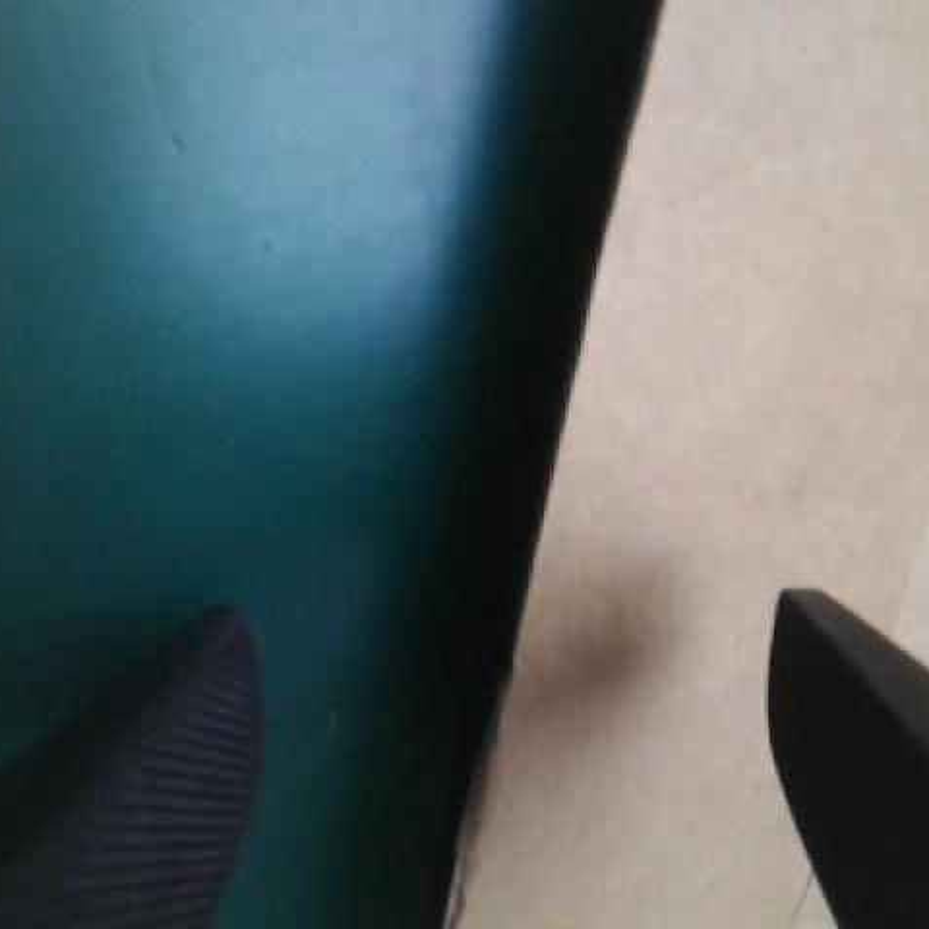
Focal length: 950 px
The forward offset of the teal-green cover at (184, 293) from the gripper's fingertips along the tool axis is 1.7 centimeters.
The teal-green cover at (184, 293) is positioned to the gripper's left.
Looking through the wrist camera, the vertical separation between the gripper's forward line and the teal-green cover at (184, 293) is 4.4 centimeters up.
